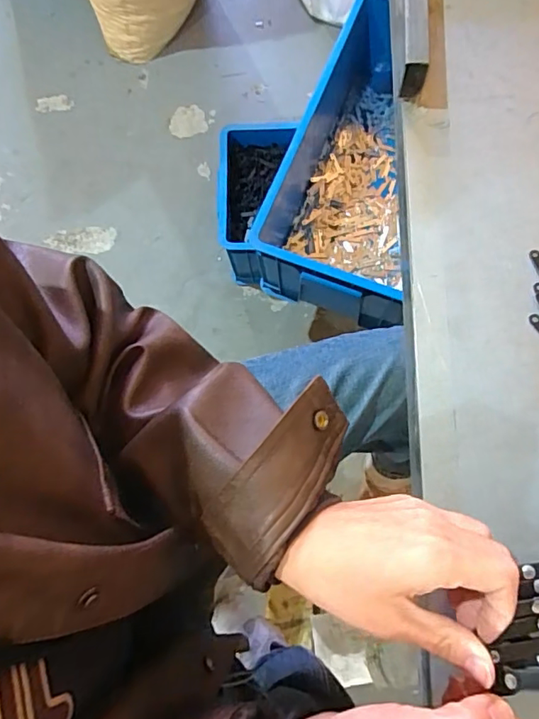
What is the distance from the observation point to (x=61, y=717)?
0.248 metres

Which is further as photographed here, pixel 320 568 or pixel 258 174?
pixel 258 174

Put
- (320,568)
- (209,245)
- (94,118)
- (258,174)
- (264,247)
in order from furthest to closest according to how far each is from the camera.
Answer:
(94,118) > (209,245) > (258,174) > (264,247) > (320,568)

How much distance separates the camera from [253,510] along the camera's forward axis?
11.09 inches

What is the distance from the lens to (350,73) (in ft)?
3.492

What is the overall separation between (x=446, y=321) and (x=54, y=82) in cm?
150.7

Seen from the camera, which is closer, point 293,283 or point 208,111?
point 293,283

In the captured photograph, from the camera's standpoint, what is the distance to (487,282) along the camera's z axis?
0.373m

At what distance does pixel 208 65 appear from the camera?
4.699 feet

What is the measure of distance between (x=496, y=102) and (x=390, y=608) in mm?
394

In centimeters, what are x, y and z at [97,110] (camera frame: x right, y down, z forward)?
(-45.7, -68.8, 141.1)

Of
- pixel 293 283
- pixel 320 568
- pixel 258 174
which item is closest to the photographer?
pixel 320 568

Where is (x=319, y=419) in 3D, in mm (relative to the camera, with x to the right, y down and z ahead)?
(31, 32, 302)

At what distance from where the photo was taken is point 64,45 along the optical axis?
4.845ft

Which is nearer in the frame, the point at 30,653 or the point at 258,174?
the point at 30,653

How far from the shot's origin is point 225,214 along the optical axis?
1.077m

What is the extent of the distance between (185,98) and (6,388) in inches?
54.94

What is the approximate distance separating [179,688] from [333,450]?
0.176 m

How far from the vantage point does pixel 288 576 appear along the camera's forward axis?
11.19 inches

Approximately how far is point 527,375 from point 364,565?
18.8 cm

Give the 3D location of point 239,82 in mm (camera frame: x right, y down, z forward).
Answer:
(-77, -780, 1401)

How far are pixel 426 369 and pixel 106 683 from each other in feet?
0.844

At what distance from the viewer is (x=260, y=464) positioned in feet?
0.932
